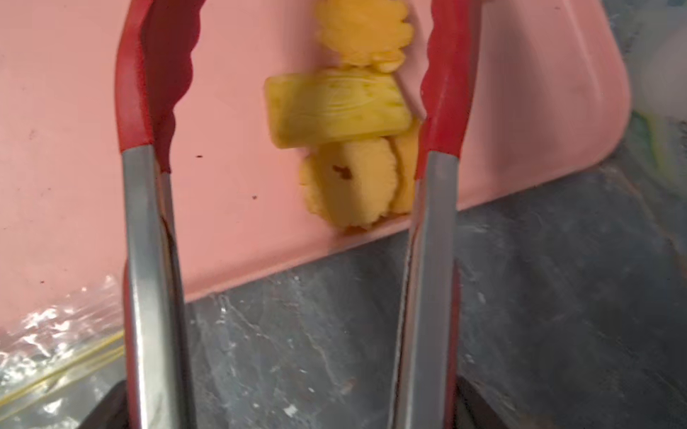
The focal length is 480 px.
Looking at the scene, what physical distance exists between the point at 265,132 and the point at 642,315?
184 millimetres

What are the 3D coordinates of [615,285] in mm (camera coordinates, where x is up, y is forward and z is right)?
(-27, 233, 120)

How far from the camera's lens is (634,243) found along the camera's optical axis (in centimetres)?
23.6

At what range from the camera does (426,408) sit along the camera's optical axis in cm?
8.2

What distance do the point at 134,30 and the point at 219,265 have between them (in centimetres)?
12.0

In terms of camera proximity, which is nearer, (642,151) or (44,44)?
(44,44)

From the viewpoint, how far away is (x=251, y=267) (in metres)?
0.195

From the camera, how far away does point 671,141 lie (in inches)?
8.58

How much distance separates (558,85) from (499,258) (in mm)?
80

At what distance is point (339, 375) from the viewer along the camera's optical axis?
0.208 m

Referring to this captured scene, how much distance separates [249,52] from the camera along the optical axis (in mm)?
200

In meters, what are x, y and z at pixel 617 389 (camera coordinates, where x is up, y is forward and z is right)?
(-0.068, 0.232, 0.116)

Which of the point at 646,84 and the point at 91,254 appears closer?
the point at 91,254

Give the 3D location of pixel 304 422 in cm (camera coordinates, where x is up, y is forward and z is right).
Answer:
(-7.7, 20.5, -1.7)

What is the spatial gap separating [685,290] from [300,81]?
0.642ft

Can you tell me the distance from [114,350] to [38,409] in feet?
0.114

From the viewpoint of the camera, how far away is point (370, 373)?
21.1 centimetres

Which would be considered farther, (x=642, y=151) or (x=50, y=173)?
(x=642, y=151)

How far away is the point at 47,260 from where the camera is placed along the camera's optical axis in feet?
0.602

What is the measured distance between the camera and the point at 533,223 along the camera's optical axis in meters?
0.227

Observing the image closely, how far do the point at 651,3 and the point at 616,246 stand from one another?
0.354ft
